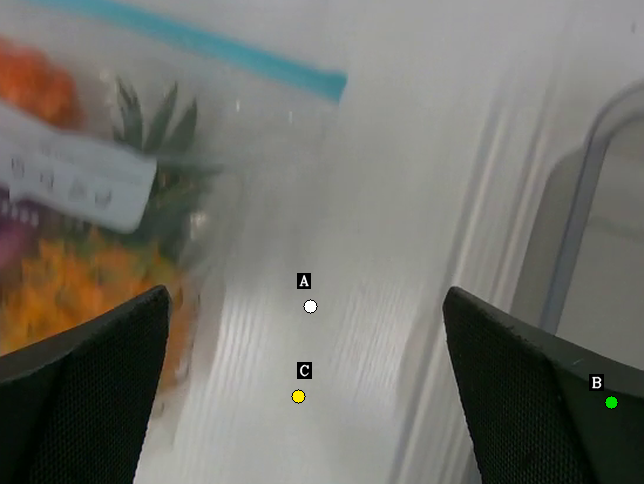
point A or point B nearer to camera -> point B
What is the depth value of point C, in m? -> 0.319 m
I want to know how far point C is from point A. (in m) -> 0.064 m
